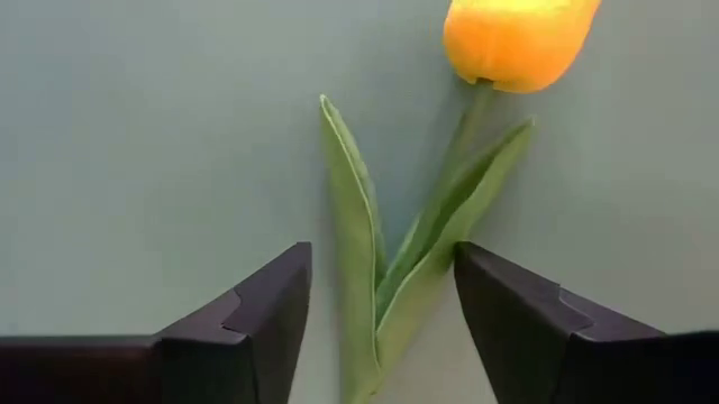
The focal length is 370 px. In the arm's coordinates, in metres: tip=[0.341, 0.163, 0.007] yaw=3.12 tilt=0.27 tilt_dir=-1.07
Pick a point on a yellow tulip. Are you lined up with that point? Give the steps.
Yellow tulip: at (512, 38)
Where the gripper would land: (393, 256)
Error right in the picture: about 0.027 m
Error up in the picture: about 0.058 m
Picture right, in the arm's axes = (cos(yaw), sin(yaw)) = (cos(3.12), sin(3.12)) = (-1.000, 0.022)
Picture up, in the arm's axes = (-sin(yaw), cos(yaw)) = (-0.022, -1.000)
Move = error right * picture right + error up * picture up = 0.027 * (-1.000, 0.022) + 0.058 * (-0.022, -1.000) = (-0.028, -0.057) m
Goal = tip + move = (0.341, 0.163) + (-0.028, -0.057) = (0.313, 0.106) m
Length of the move = sqrt((-0.028)^2 + (-0.057)^2) = 0.064 m
Lined up (within 0.02 m)? 0.064 >= 0.02, so no
